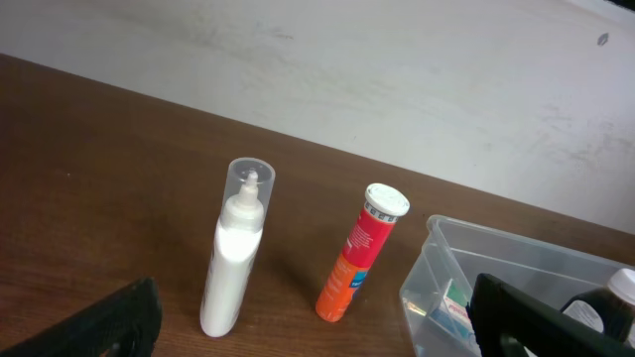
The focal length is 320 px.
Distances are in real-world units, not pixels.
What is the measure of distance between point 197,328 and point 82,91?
1.492ft

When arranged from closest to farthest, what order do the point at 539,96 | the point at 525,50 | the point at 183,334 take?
the point at 183,334 < the point at 525,50 < the point at 539,96

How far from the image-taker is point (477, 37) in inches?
21.62

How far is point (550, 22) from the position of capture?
21.29 inches

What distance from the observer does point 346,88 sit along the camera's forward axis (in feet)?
1.92

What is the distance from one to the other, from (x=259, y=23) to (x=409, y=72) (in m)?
0.27

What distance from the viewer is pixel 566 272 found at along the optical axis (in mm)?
351

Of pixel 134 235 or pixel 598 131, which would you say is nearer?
pixel 134 235

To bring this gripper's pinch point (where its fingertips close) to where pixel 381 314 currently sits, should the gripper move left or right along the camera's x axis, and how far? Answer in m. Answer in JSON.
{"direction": "right", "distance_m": 0.064}

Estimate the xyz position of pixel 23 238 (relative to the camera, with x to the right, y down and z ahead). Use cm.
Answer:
(-24.6, 4.9, 26.6)

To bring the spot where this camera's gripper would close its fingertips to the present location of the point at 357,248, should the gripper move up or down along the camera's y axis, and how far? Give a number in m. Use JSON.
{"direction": "down", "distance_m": 0.022}

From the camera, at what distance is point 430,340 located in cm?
29.1

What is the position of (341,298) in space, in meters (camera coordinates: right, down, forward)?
(0.020, 0.105, 0.283)

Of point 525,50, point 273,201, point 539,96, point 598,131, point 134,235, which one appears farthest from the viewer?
point 598,131

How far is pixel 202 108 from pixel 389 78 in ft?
1.13

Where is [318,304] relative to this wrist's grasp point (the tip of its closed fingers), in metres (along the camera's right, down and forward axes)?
(0.001, 0.083, 0.202)

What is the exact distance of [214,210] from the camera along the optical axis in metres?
0.37

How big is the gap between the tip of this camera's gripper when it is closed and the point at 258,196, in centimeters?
11.7

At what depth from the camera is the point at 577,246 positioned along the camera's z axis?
2.023ft

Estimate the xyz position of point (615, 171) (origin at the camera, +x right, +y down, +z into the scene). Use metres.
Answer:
(0.652, -0.018, 0.699)

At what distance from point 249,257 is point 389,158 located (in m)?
0.50

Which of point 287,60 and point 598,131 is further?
point 598,131

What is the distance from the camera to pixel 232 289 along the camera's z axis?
0.22 metres

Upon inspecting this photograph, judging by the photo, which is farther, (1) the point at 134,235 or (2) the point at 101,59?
(2) the point at 101,59

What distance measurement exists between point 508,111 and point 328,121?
0.35m

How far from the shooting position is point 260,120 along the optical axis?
0.60 m

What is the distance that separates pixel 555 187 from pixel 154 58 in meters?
0.85
